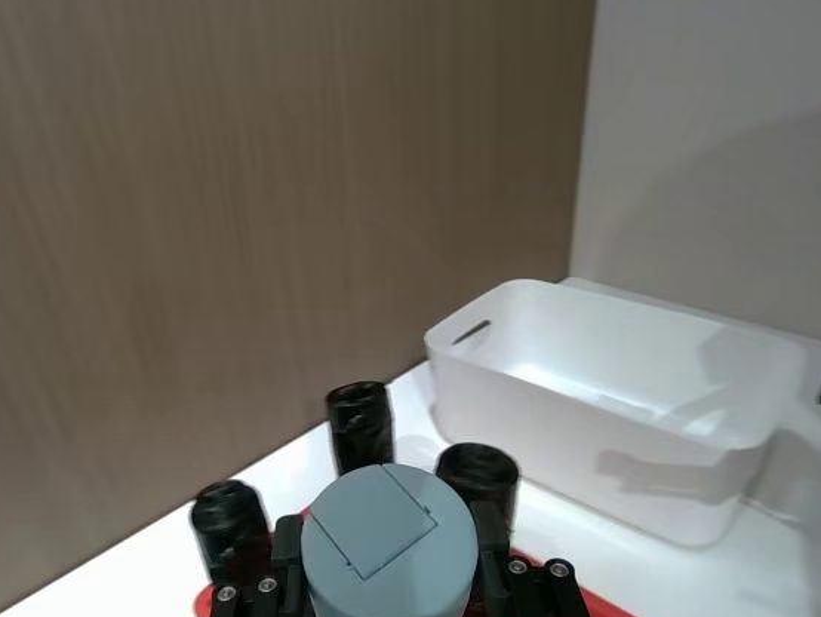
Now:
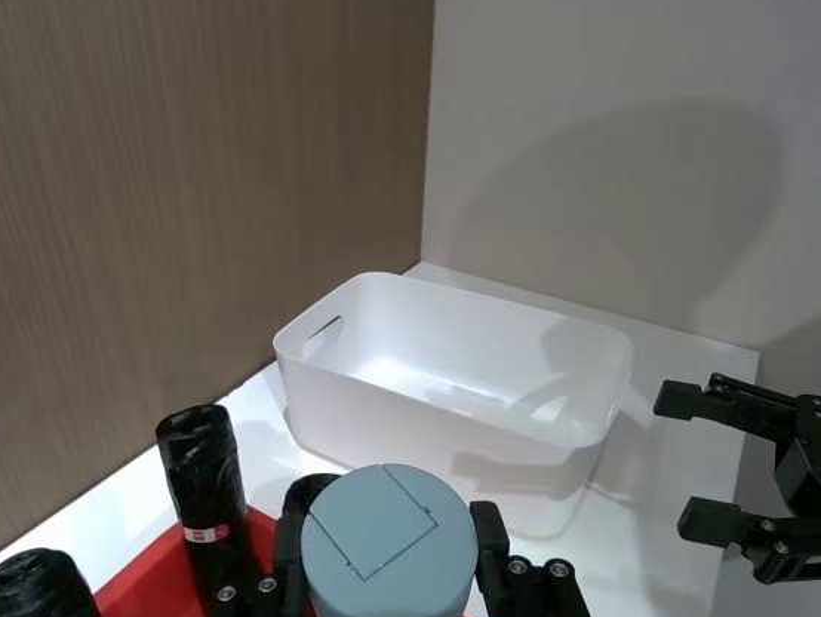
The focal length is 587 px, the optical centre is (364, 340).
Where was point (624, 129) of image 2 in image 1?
[805, 133]
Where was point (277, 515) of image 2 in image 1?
hidden
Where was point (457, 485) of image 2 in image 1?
[600, 484]
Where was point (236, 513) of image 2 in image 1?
hidden
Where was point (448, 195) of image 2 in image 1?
[602, 208]
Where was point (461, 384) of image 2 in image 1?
[609, 394]
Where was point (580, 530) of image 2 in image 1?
[736, 543]
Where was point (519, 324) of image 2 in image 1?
[674, 332]
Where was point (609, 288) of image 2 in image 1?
[783, 304]
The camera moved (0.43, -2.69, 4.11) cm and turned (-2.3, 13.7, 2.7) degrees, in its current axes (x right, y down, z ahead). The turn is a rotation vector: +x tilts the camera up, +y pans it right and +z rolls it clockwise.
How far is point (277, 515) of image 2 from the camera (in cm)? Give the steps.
Match in image 1: hidden, so can't triangulate
Depth by eye ≈ 51.1 cm
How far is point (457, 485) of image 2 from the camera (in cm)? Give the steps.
Match in image 1: (600, 484)
Lens distortion: small
With the camera's turn undone = (600, 484) rotated by (2.3, -13.7, -2.7) degrees = (453, 444)
Disparity in y = 444 − 485 = -41 px
Pixels from centre = 444 − 340 = 104 px
Depth = (focal length × move down − pixels from centre × move ahead) ÷ disparity = (587 × (-2.69) − 104 × 4.11) ÷ (-41) = (-1579.03 − 427.44) ÷ (-41) = -2006.47 ÷ (-41) = 48.9 cm
